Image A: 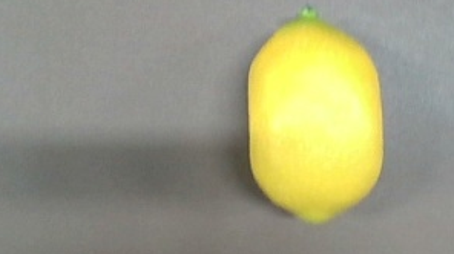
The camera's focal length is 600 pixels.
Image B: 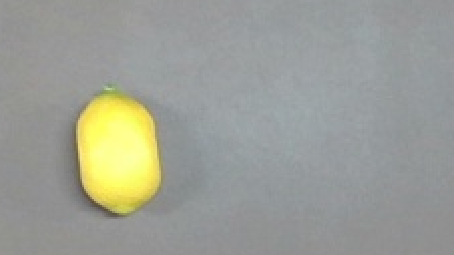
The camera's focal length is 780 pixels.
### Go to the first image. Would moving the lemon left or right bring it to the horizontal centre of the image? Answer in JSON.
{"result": "left"}

